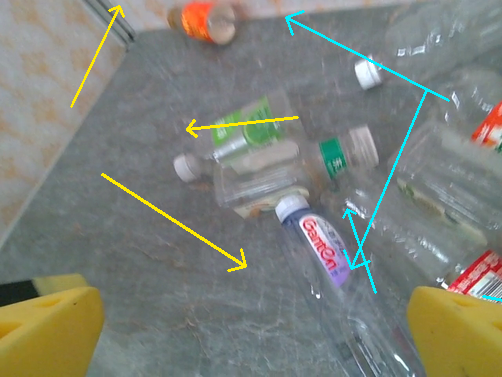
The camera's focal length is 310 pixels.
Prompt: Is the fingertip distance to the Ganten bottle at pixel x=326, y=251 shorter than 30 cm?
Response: Yep

